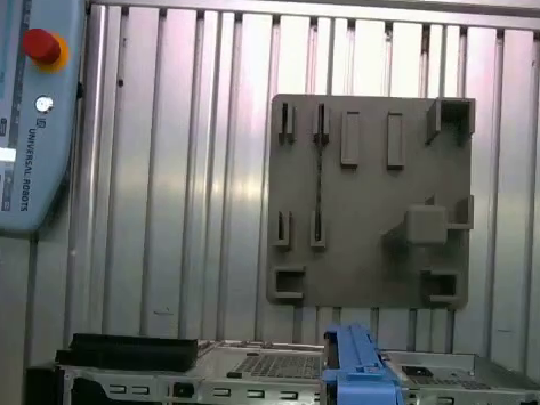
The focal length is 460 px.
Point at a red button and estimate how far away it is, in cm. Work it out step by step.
Pixel: (42, 48)
Edge pixels: (41, 30), (41, 64)
Apparent span = 64 − 30 = 34 px
Real span ≈ 2.9 cm
Distance from the camera = focal length × real span / apparent span = 460 × 2.9 / 34 = 39.2 cm
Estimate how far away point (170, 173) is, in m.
0.473
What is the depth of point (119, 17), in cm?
47.4
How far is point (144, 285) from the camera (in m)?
0.472
